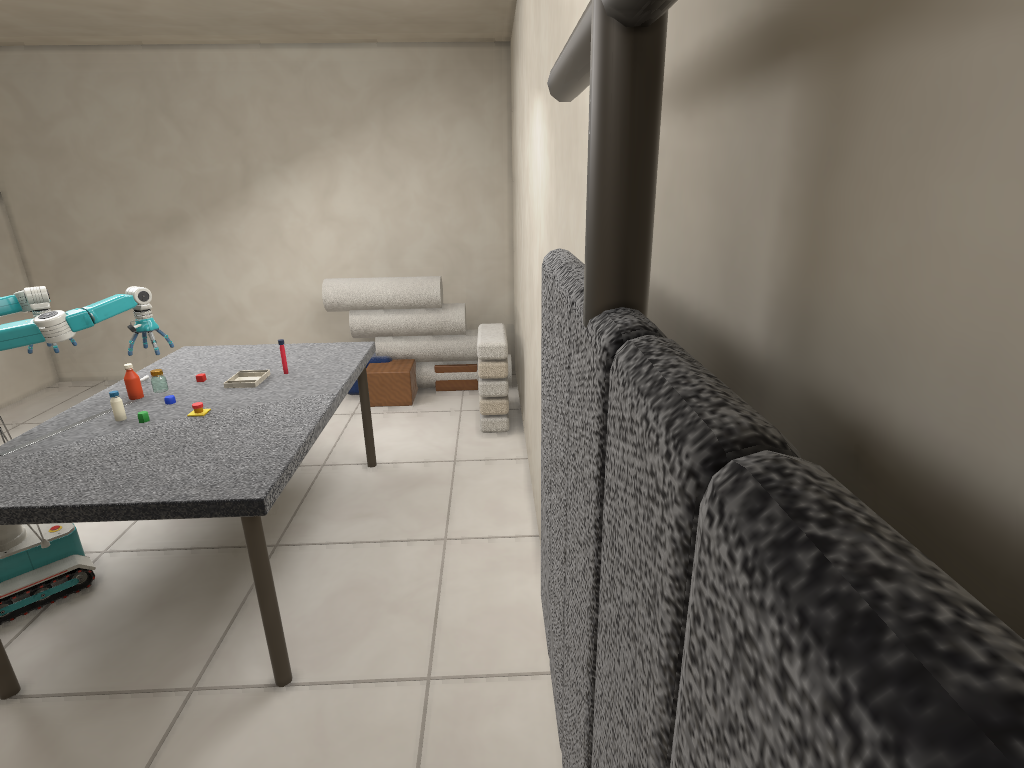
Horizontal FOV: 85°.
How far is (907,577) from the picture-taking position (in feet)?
0.430

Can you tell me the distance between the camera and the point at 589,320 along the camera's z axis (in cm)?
42.9

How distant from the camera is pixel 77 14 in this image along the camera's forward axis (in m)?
3.384

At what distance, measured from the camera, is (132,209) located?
4501 millimetres

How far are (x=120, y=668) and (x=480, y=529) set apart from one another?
4.871 ft

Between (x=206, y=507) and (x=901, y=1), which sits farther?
(x=206, y=507)

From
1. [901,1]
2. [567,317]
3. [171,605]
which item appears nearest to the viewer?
[901,1]

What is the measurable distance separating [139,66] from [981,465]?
5483mm

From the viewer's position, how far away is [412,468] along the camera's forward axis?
3353mm

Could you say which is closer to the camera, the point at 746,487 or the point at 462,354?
the point at 746,487

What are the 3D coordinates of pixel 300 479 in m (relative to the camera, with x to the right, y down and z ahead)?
(-1.229, 0.555, 3.248)

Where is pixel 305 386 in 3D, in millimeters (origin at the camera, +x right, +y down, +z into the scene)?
(-925, 11, 2504)

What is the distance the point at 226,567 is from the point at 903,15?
2.861m

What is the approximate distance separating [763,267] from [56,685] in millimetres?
2579

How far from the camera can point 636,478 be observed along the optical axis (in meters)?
0.286

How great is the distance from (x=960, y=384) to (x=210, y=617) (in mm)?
2591

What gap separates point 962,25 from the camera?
0.754 ft

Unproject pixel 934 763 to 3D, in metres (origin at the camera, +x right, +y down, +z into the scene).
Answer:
(0.075, 0.068, 0.100)

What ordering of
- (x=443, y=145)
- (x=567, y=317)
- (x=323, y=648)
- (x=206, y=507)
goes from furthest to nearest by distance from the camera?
(x=443, y=145)
(x=323, y=648)
(x=206, y=507)
(x=567, y=317)

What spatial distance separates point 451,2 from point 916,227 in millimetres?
3752

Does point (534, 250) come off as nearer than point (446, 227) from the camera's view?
Yes

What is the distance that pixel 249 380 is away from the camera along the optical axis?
8.272 ft

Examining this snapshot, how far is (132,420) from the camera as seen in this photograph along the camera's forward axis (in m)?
2.169
